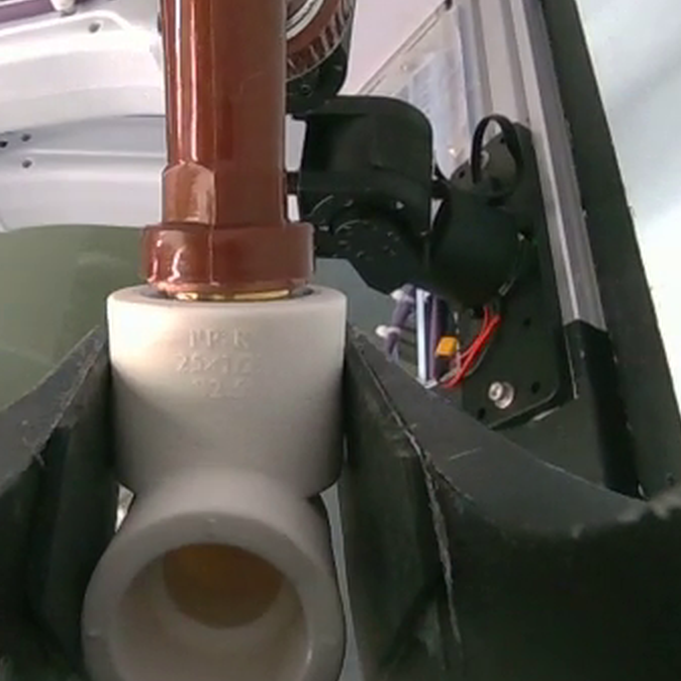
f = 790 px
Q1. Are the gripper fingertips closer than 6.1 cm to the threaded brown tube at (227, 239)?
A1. Yes

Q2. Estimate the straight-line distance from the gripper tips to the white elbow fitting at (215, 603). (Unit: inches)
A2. 2.2 in

